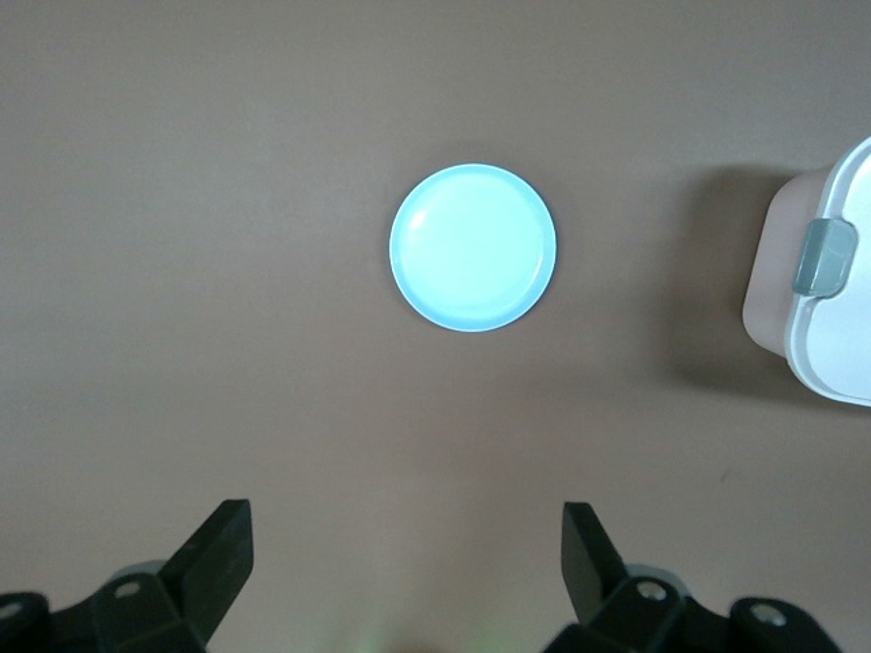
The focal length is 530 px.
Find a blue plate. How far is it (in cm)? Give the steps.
Position in the image: (472, 237)
Endpoints: (389, 248), (555, 248)
Size in pixels = 555 - 389 = 166 px
Real size: about 18.6 cm
Depth = focal length * real size / size in pixels = 530 * 18.6 / 166 = 59.4 cm
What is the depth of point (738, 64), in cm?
56.2
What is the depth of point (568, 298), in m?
0.613
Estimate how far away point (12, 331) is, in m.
0.651
